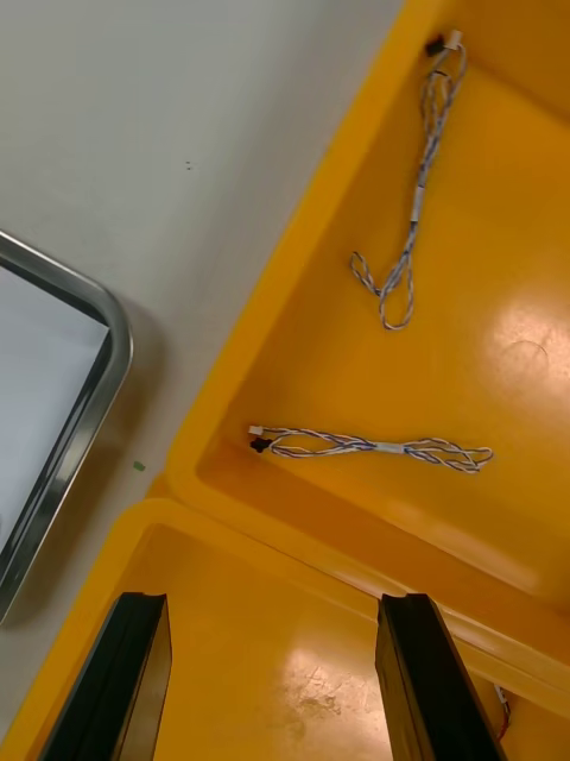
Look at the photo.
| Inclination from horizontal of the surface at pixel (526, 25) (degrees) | 75 |
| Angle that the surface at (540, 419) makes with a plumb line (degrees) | 89 |
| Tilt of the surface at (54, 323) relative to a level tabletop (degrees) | 1 |
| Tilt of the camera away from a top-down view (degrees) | 11 |
